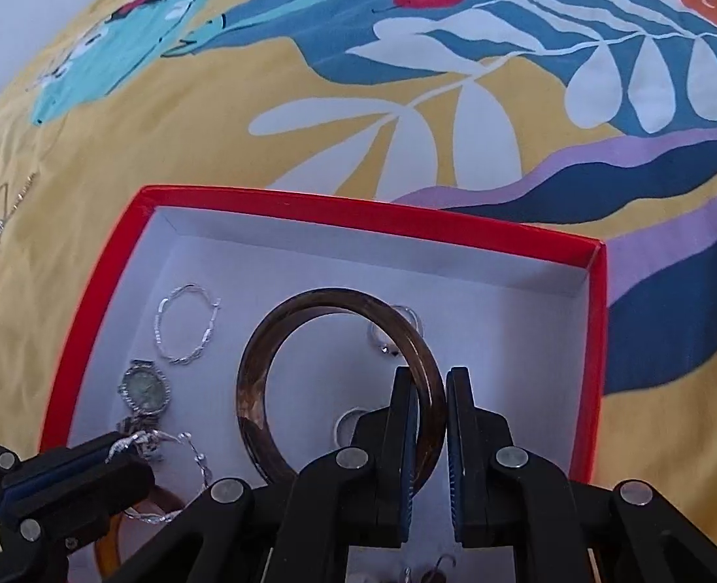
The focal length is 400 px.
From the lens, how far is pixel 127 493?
3.88 inches

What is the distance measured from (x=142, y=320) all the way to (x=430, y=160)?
6.49 inches

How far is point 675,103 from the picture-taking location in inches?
6.47

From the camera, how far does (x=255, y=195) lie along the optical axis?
0.152 meters

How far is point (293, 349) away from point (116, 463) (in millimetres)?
84

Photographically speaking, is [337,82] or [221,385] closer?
[221,385]

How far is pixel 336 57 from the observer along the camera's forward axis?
23.7cm

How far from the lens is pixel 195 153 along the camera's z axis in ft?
0.746

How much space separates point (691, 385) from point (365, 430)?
122 mm

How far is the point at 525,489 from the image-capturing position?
0.215ft

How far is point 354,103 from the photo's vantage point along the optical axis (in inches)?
8.31

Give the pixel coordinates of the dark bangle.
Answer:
[265,360]

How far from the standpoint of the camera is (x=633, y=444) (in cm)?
11.0

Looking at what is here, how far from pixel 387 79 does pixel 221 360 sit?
0.177 metres

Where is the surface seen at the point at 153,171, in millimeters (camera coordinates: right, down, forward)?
(-138, -75, 234)

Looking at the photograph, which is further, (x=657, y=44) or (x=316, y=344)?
(x=657, y=44)

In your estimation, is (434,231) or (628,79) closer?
(434,231)

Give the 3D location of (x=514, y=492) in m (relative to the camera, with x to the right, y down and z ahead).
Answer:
(0.029, 0.041, 0.069)
